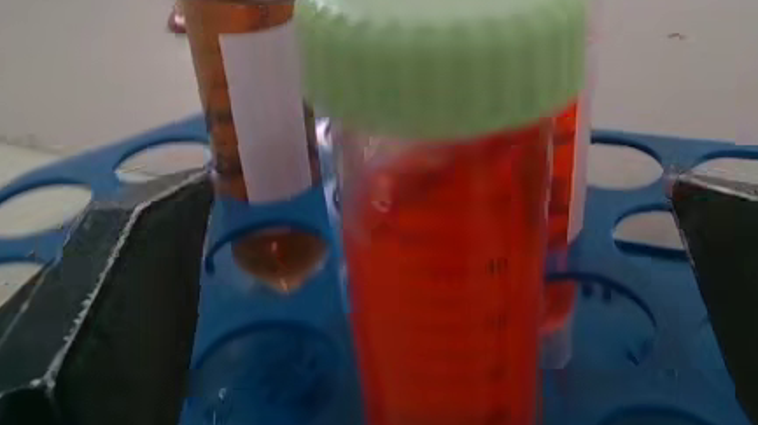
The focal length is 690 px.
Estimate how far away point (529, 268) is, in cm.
9.5
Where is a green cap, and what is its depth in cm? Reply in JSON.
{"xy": [463, 46], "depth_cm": 7.4}
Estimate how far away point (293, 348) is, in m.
0.133
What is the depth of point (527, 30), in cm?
7.6
